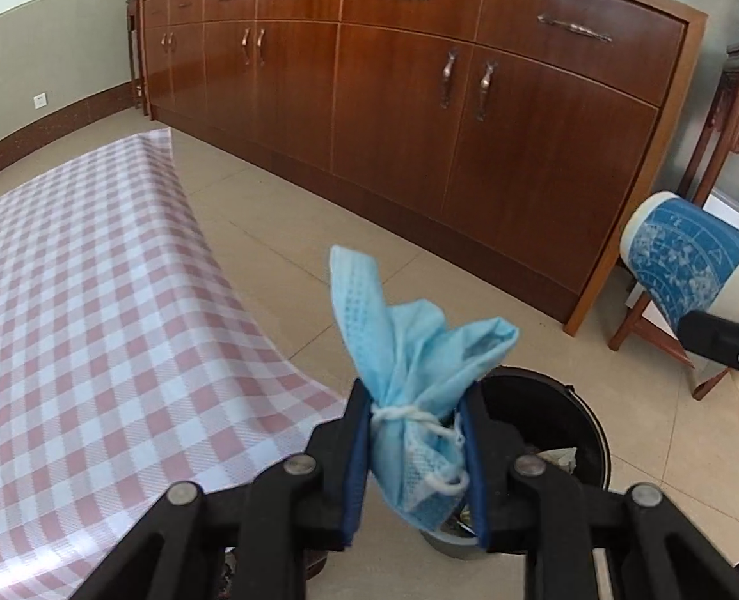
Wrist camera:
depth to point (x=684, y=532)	4 cm
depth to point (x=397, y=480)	9 cm
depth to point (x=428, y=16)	66 cm
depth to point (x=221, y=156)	145 cm
